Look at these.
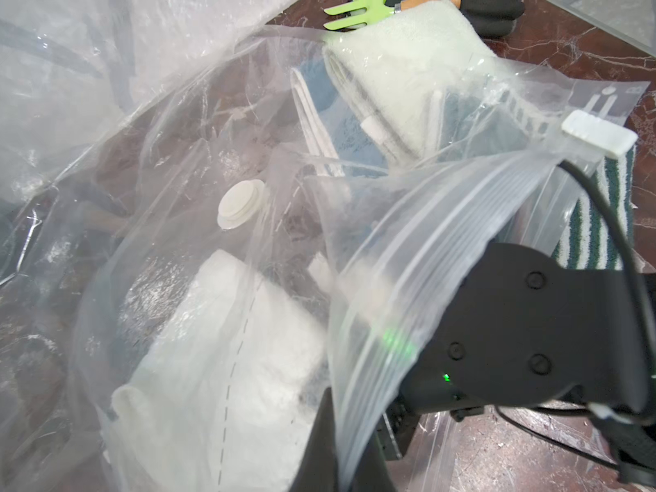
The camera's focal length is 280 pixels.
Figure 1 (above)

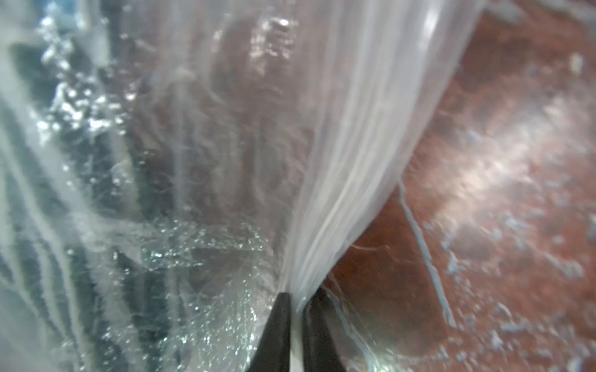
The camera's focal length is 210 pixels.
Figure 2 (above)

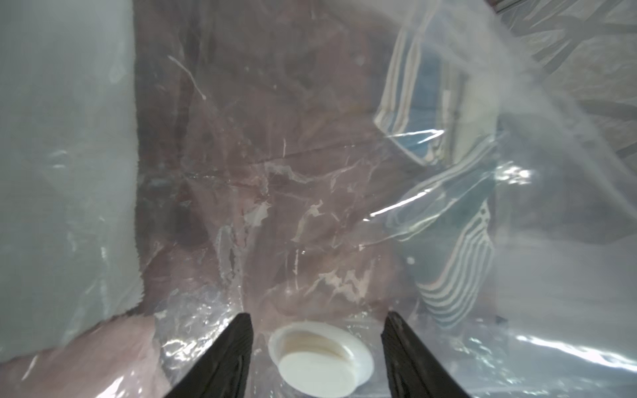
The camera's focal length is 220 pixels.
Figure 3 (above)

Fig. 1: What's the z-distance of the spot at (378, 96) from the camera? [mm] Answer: Maybe 288 mm.
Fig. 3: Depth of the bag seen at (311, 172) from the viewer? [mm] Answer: Roughly 190 mm.
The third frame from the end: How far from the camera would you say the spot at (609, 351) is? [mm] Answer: That's 83 mm.
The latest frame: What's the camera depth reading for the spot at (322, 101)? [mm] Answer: That's 195 mm.
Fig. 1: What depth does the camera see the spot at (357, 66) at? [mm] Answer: Roughly 295 mm.
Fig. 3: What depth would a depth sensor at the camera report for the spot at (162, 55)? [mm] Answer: Somewhere near 126 mm.
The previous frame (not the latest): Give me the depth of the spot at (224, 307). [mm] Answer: 109 mm or so.
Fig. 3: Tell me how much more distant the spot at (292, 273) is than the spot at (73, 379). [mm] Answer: By about 75 mm.
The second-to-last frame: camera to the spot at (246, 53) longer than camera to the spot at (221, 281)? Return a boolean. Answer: False
